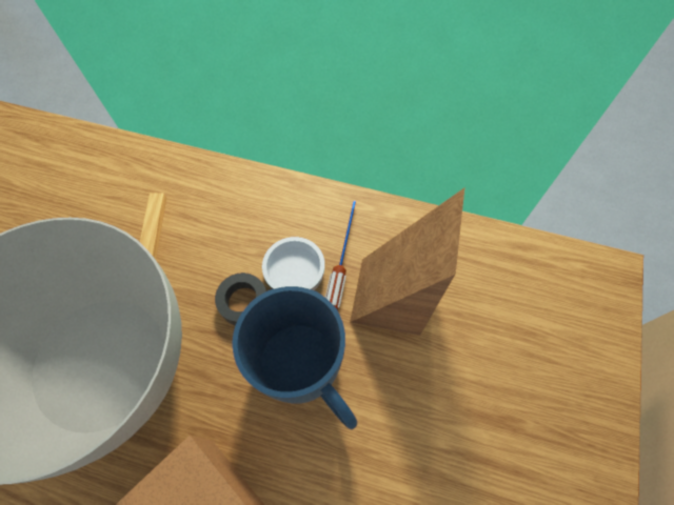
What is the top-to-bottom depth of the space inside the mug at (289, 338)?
approximately 3.4 in
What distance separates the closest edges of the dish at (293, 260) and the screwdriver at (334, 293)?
approximately 0.3 in
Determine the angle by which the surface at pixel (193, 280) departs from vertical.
approximately 90°
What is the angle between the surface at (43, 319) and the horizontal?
approximately 53°
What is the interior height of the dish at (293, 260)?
approximately 0.6 in
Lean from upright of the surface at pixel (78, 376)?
approximately 90°
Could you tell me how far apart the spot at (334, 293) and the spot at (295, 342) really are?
approximately 2.5 in
